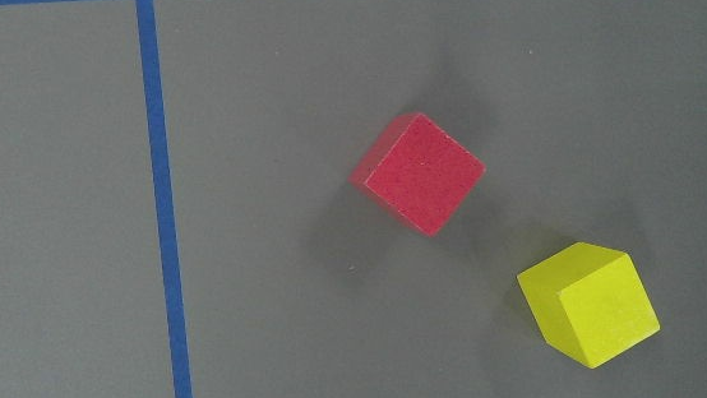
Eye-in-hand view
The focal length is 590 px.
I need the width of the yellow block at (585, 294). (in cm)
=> 6.7
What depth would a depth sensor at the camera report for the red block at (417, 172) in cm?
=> 32.3
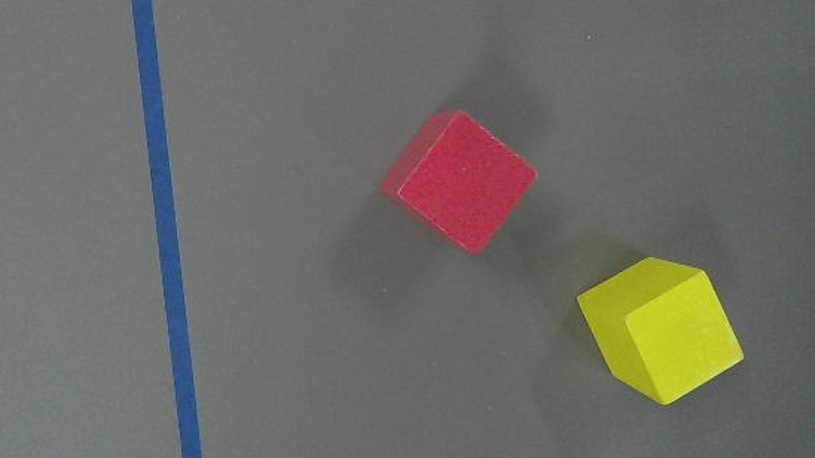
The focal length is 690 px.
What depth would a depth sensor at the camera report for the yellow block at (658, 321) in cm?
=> 33.9
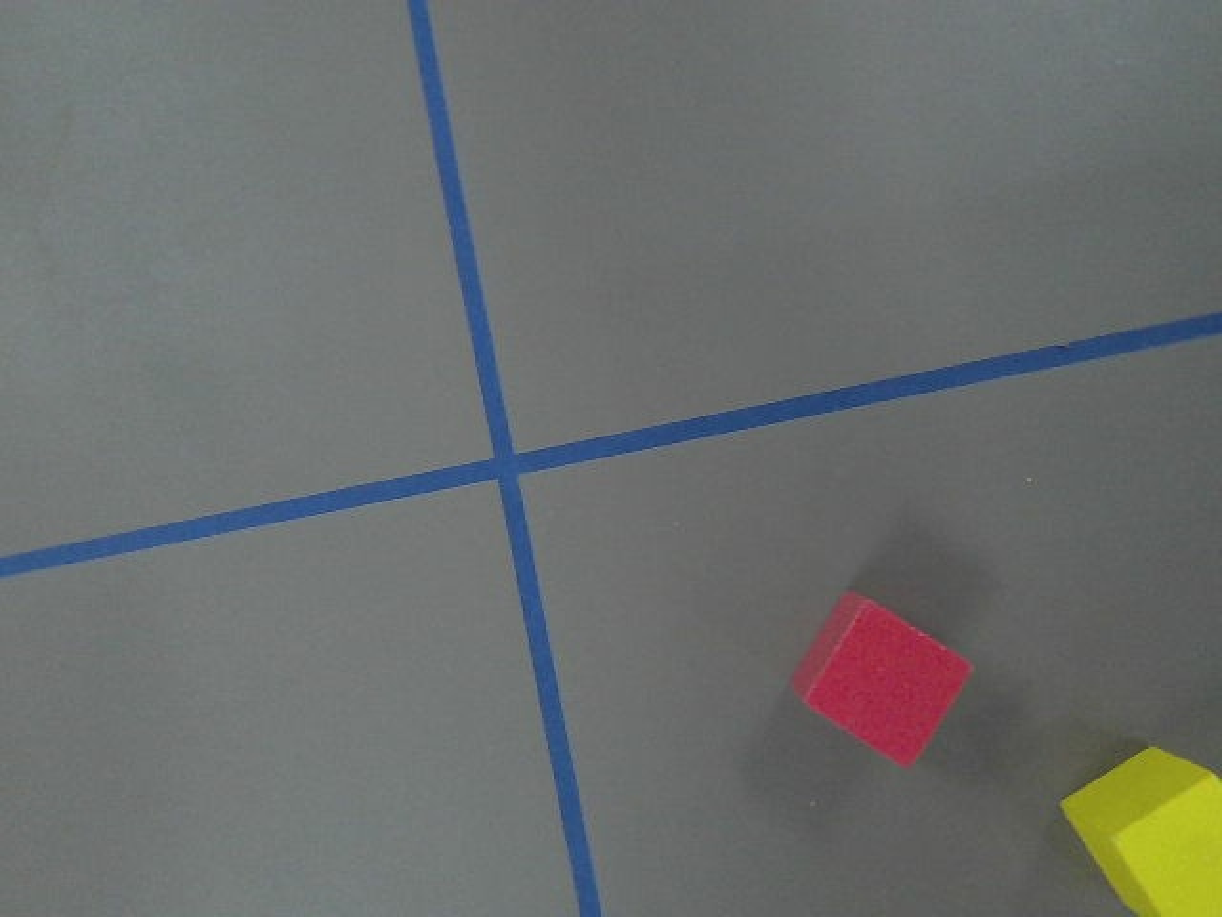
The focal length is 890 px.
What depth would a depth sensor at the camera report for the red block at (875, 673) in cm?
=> 35.3
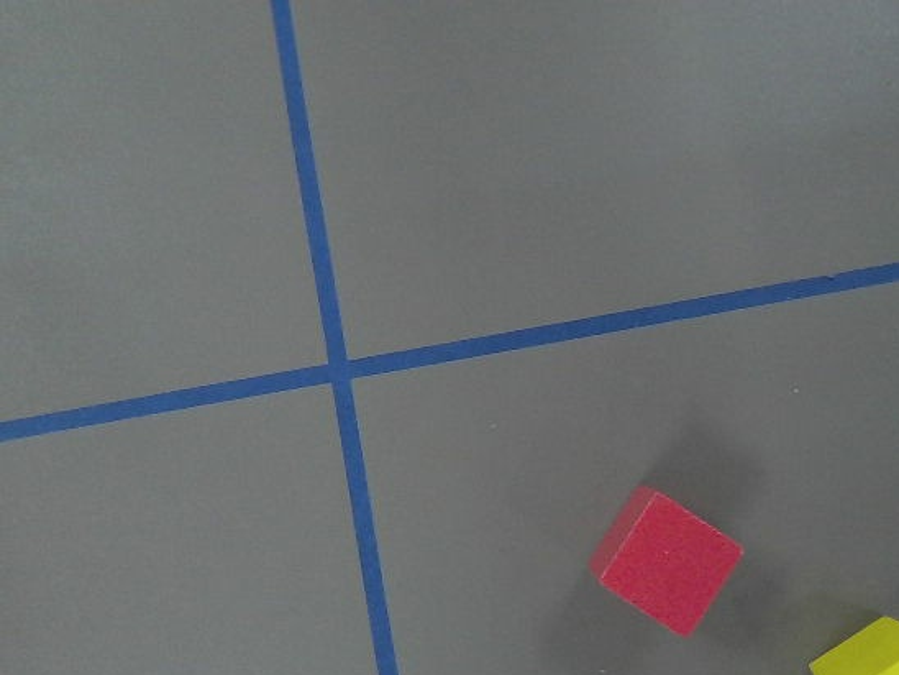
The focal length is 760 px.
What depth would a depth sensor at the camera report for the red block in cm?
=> 35.4
